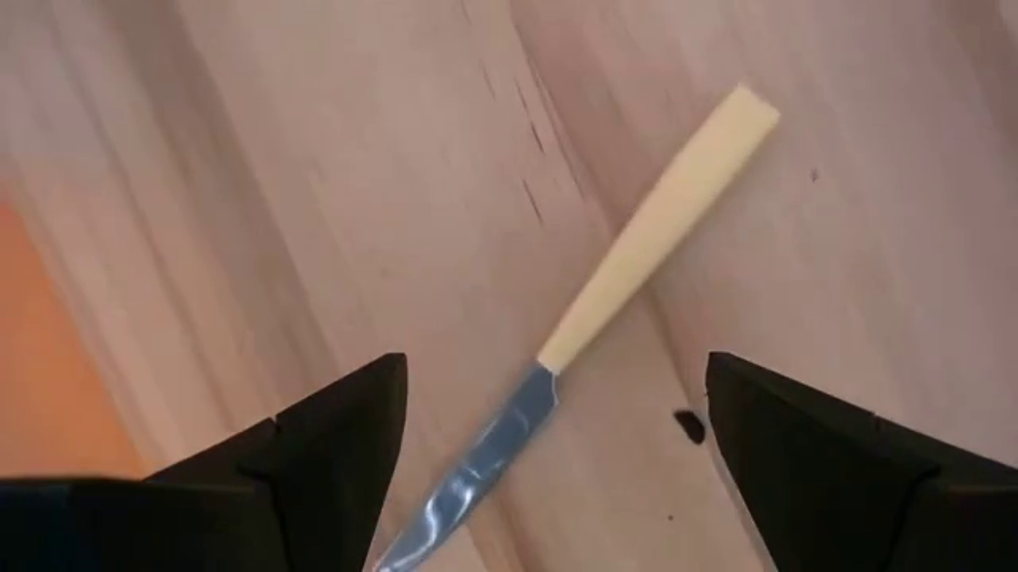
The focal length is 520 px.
Moving the silver blade over to the pale yellow handle requires a horizontal shift in the frame to the right.
The vertical direction in the picture that takes the silver blade to the pale yellow handle is up.
